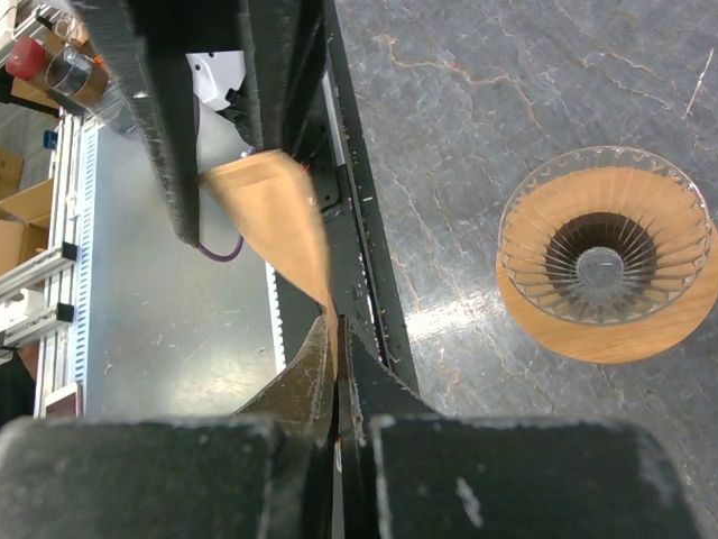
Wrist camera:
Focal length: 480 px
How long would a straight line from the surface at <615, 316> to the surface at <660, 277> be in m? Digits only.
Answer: 0.031
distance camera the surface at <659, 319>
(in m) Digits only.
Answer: 0.268
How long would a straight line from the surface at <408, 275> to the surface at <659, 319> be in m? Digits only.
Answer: 0.265
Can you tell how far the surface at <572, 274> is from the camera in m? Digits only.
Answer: 0.302
